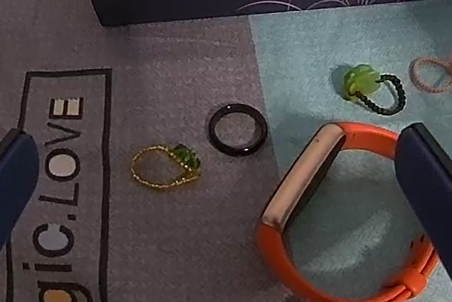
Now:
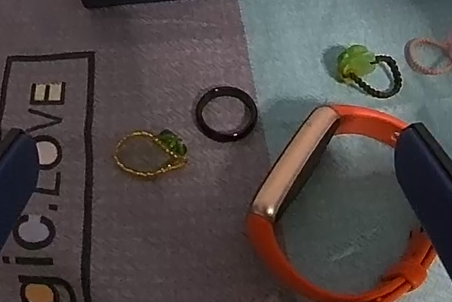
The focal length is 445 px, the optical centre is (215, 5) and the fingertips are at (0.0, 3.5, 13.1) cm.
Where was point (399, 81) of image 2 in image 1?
[402, 99]
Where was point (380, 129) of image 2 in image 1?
[384, 144]
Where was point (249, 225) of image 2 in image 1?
[259, 234]
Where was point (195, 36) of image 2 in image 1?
[207, 54]
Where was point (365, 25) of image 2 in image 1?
[371, 44]
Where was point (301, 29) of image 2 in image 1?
[309, 49]
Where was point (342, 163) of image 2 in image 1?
[347, 177]
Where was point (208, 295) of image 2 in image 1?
[218, 301]
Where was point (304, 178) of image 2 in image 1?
[311, 190]
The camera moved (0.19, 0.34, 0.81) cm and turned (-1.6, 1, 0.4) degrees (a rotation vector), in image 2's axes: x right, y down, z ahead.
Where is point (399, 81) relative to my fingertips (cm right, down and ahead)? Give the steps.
Same point in image 1: (402, 99)
Lens distortion: too large to triangulate
Estimated depth ≈ 16.4 cm
Right of the camera ≈ 7.3 cm
Down from the camera ≈ 3.0 cm
Offset = (right, down, depth) - fingertips = (7.3, 3.0, 16.4) - (0.0, 3.5, 13.1) = (7.3, -0.5, 3.3) cm
Between the fingers? no
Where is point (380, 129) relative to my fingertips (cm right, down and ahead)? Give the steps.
Same point in image 1: (384, 144)
Lens distortion: too large to triangulate
Estimated depth ≈ 13.9 cm
Right of the camera ≈ 5.6 cm
Down from the camera ≈ 4.2 cm
Offset = (right, down, depth) - fingertips = (5.6, 4.2, 13.9) - (0.0, 3.5, 13.1) = (5.6, 0.7, 0.8) cm
Between the fingers? no
